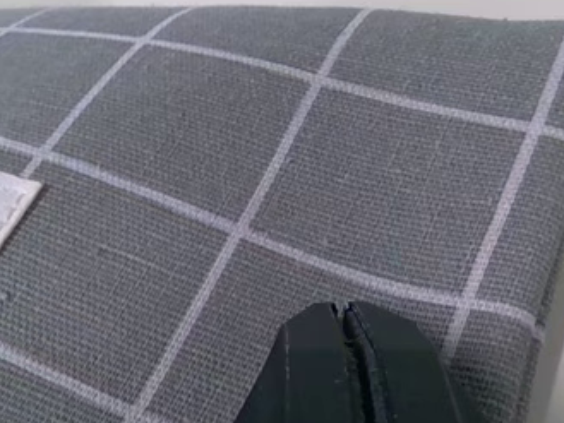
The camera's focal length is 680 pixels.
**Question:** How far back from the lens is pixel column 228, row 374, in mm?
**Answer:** 96 mm

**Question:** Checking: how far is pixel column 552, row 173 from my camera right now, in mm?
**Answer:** 109 mm

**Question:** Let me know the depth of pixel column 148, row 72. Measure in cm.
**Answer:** 14.1 cm

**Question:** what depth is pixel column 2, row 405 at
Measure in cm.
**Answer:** 9.7 cm

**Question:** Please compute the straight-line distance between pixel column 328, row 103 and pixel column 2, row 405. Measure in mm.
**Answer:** 76 mm

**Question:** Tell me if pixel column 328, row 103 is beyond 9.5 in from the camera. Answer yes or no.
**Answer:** no

